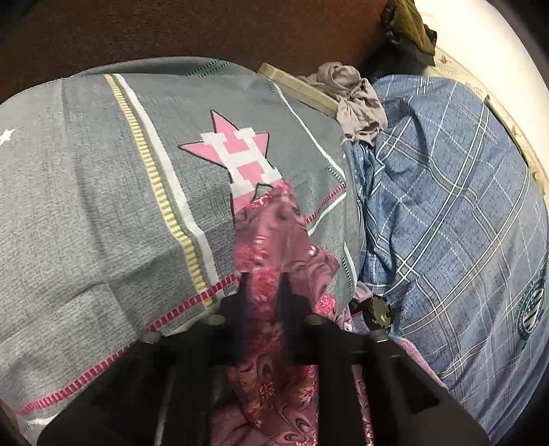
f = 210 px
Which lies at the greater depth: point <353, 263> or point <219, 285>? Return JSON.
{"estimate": "point <353, 263>"}
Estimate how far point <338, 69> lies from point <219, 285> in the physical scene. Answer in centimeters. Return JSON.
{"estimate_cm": 41.8}
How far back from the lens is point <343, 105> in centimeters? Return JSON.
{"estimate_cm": 32.2}
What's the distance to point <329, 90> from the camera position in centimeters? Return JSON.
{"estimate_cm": 32.8}
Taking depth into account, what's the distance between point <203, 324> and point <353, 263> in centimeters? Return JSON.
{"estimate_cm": 21.1}
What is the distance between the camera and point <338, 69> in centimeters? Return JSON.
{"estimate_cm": 30.6}
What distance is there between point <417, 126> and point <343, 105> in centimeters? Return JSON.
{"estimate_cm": 14.2}
